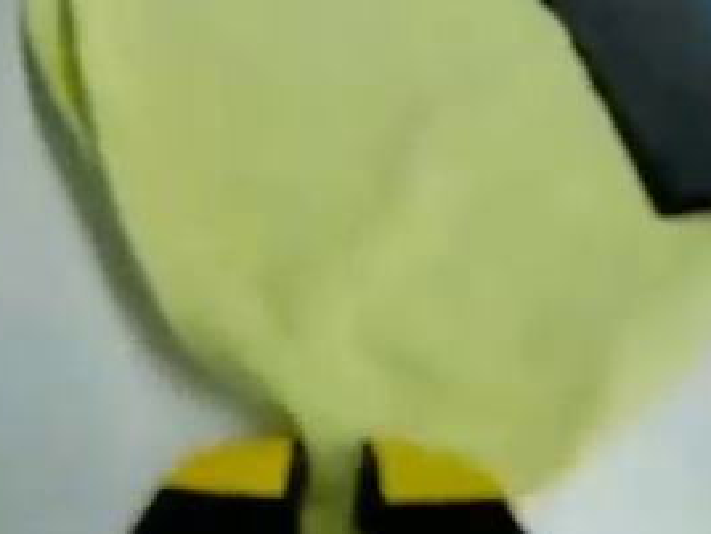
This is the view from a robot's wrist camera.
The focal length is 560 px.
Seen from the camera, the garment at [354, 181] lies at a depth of 155 mm.
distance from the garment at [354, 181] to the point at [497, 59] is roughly 75 mm
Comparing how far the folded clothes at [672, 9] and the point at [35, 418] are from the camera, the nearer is the point at [35, 418].
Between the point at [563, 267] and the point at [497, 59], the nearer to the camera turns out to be the point at [563, 267].
